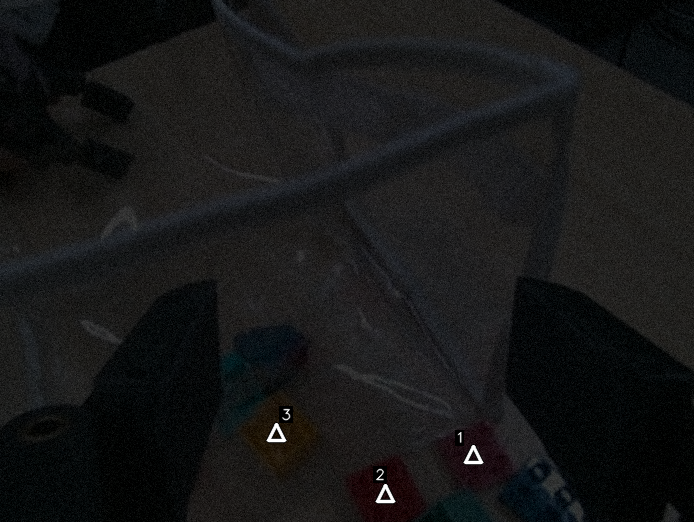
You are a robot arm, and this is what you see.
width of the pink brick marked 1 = 3.2 centimetres
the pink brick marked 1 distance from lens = 28.5 centimetres
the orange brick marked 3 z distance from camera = 28.6 centimetres
